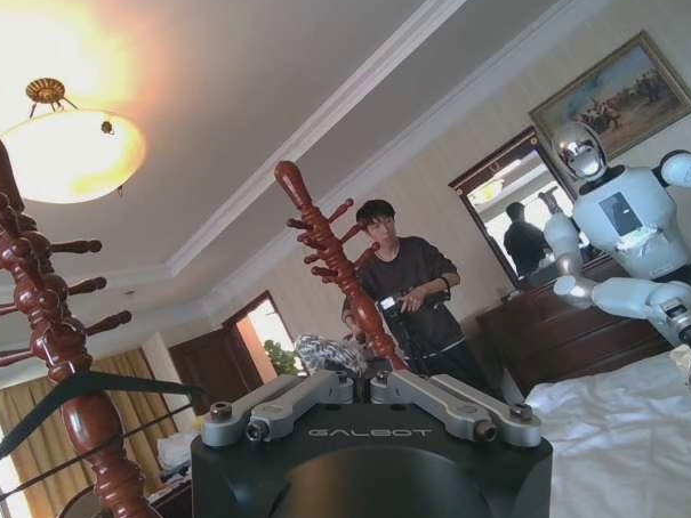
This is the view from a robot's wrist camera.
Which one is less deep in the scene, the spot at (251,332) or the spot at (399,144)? The closer one is the spot at (399,144).
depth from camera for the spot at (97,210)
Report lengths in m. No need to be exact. About 2.9 meters from the camera.
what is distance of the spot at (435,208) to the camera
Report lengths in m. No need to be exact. It's about 3.8 meters away.
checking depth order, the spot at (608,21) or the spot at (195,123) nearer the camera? The spot at (195,123) is closer to the camera.
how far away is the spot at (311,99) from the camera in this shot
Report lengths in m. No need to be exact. 2.9 meters from the camera.
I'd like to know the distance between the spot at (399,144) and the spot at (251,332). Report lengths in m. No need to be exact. The distance is about 2.9 meters.
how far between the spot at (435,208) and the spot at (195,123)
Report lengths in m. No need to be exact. The distance is about 2.1 meters.
